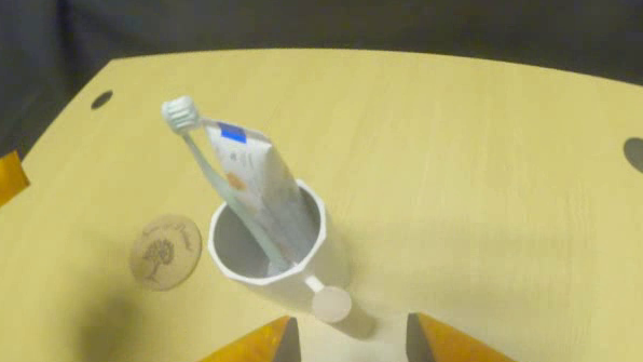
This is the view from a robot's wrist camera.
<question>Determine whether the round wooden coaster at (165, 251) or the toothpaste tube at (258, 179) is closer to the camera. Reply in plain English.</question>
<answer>That would be the toothpaste tube.</answer>
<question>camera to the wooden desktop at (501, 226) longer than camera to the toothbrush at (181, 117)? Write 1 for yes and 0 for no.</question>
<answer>1</answer>
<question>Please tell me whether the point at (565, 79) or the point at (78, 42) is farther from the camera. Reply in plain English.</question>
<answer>The point at (78, 42) is more distant.</answer>
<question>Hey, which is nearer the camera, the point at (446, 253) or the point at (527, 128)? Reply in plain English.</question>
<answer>I'd say the point at (446, 253).</answer>
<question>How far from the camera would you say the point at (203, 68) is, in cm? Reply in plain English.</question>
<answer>59.5 cm from the camera.</answer>
